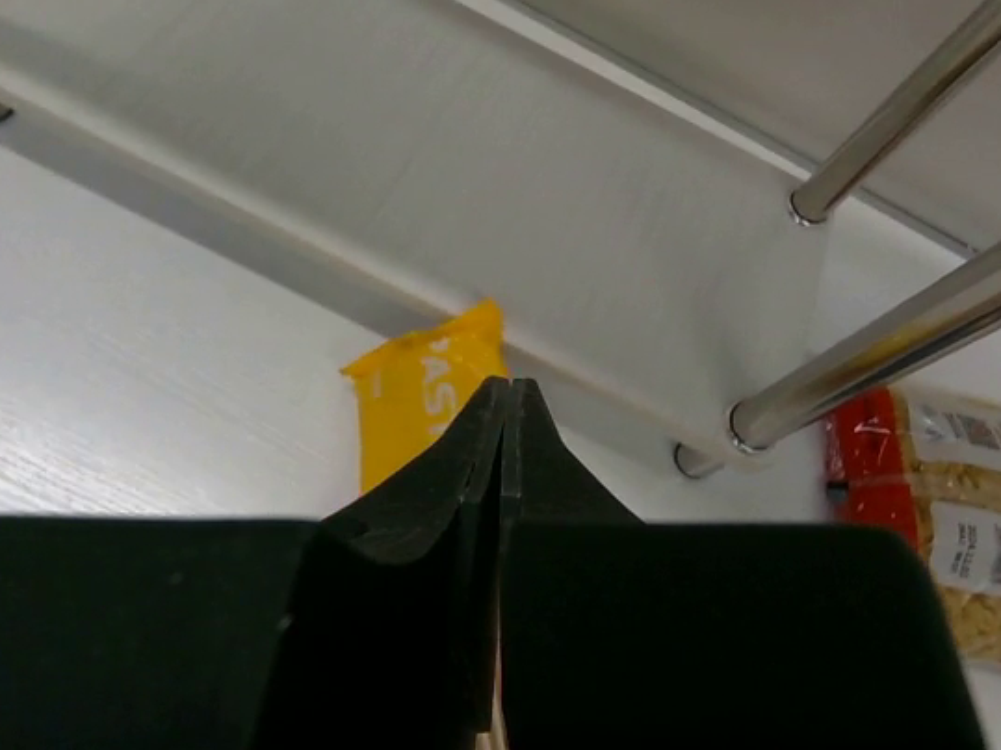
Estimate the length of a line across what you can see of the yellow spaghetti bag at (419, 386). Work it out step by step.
True span ≈ 8.9 cm
Opposite edges: (360, 426), (502, 332)
Span in the image = √((502 − 360)² + (426 − 332)²) = 170 px
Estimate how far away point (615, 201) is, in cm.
42.0
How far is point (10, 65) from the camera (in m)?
0.357
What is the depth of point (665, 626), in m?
0.031
